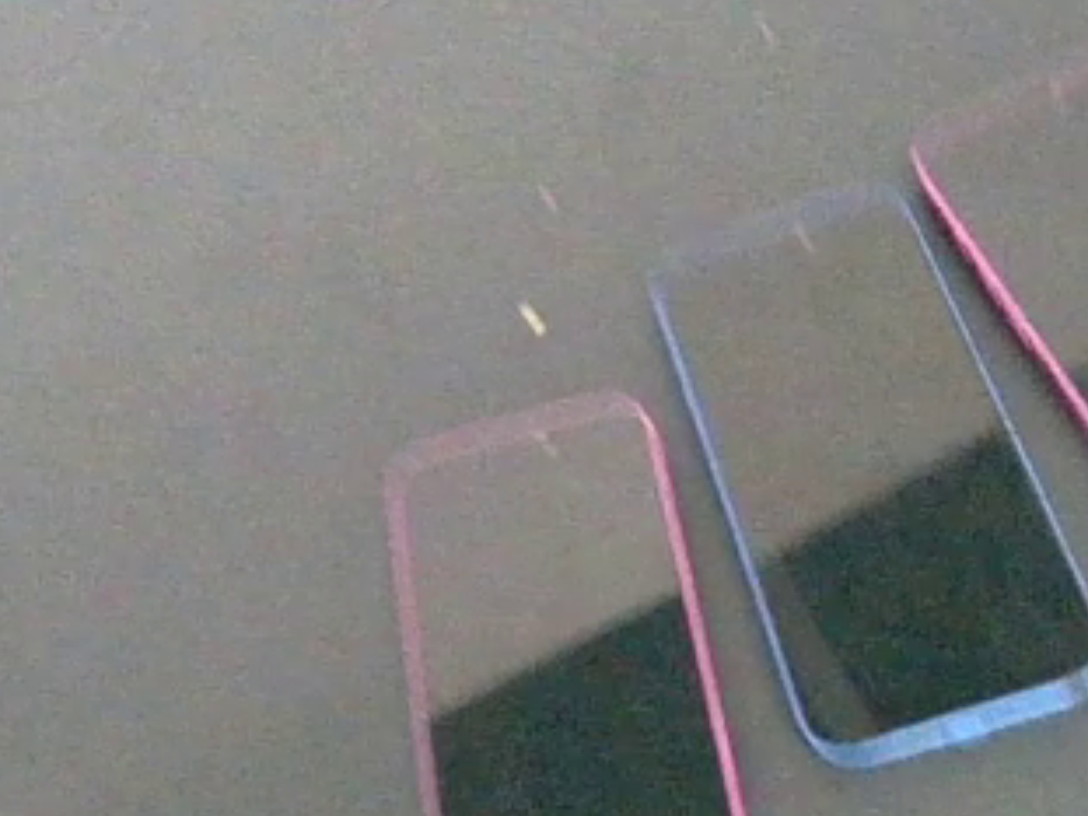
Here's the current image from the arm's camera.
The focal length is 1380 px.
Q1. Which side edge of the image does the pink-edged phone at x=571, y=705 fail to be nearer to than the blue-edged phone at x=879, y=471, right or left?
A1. Right

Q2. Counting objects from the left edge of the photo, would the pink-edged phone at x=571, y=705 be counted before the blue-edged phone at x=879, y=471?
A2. Yes

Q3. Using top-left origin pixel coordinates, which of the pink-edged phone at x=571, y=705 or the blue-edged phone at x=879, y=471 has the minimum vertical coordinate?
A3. The blue-edged phone

